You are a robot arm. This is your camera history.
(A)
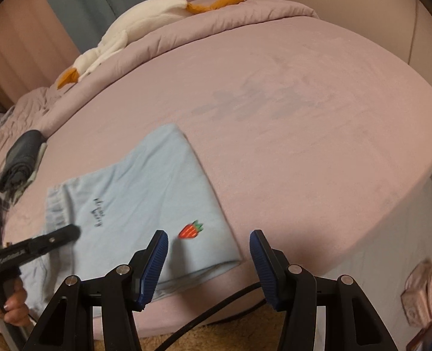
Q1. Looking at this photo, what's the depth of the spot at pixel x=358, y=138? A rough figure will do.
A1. 165 millimeters

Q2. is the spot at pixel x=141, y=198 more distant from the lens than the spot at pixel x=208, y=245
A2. yes

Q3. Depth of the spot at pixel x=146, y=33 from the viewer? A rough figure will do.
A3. 559 millimeters

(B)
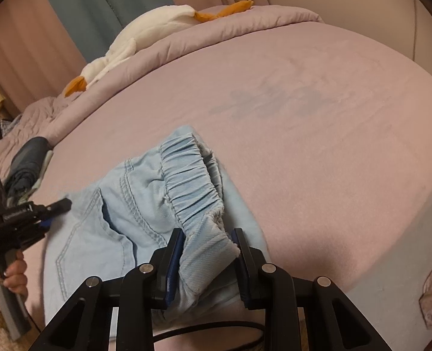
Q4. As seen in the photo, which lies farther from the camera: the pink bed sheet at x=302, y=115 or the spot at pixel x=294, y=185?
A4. the pink bed sheet at x=302, y=115

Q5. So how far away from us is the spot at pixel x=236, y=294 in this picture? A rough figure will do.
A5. 102 millimeters

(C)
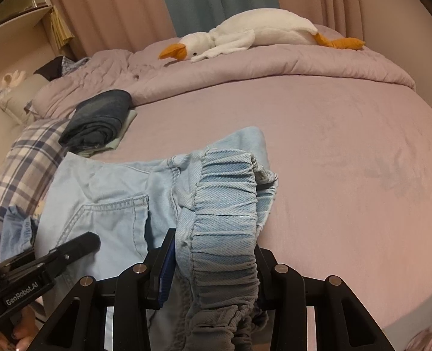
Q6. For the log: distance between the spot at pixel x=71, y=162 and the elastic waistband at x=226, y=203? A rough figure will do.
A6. 185 millimeters

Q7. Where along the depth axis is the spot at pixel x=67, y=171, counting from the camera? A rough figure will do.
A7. 157 millimeters

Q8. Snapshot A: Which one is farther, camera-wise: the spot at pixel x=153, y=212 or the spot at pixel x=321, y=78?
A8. the spot at pixel x=321, y=78

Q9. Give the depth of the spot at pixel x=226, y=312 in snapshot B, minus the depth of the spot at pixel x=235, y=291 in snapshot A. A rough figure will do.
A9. -28 millimeters

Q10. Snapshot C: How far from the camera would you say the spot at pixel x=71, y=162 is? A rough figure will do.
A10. 163 millimeters

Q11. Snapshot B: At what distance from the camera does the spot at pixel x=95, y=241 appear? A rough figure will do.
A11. 146 millimeters

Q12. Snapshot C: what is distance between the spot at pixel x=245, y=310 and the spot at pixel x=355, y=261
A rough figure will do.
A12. 194 millimeters

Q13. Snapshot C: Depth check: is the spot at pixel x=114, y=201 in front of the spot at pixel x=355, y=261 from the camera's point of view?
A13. yes

